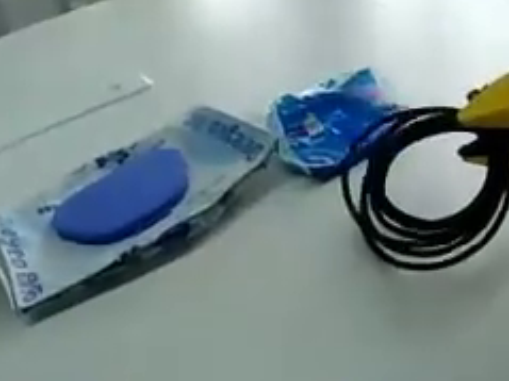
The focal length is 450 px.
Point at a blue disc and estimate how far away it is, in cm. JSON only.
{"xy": [124, 201], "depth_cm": 31.2}
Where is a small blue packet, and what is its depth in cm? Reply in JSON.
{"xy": [320, 124], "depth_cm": 36.9}
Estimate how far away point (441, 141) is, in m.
0.35
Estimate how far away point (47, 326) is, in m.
0.25
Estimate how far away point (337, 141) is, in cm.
34.9
